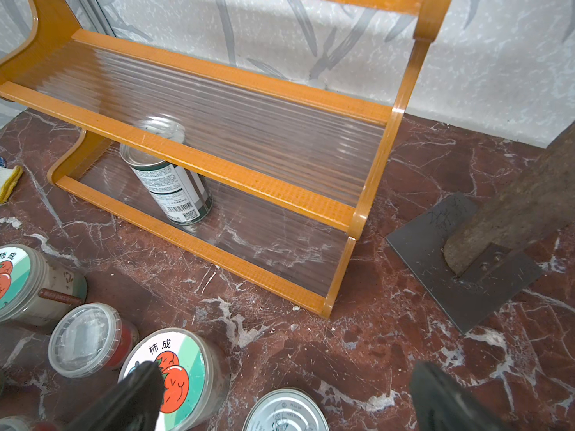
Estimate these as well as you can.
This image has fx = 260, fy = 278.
Operator: Please report the distance between the lens and the spot at 165,423.
A. 63.2 cm
B. 21.7 cm
C. 37.1 cm
Robot: B.
Operator: Depth estimate for the spot at 148,258, please.
A. 38.7 cm
B. 22.9 cm
C. 13.6 cm
Robot: A.
Operator: How far off is the spot at 141,23 from whoever took this picture?
A. 103.9 cm
B. 27.4 cm
C. 42.8 cm
D. 66.7 cm
Robot: D.
Operator: Who is nearer to the camera, the spot at 472,384 or the spot at 521,265?
A. the spot at 521,265
B. the spot at 472,384
Robot: B.
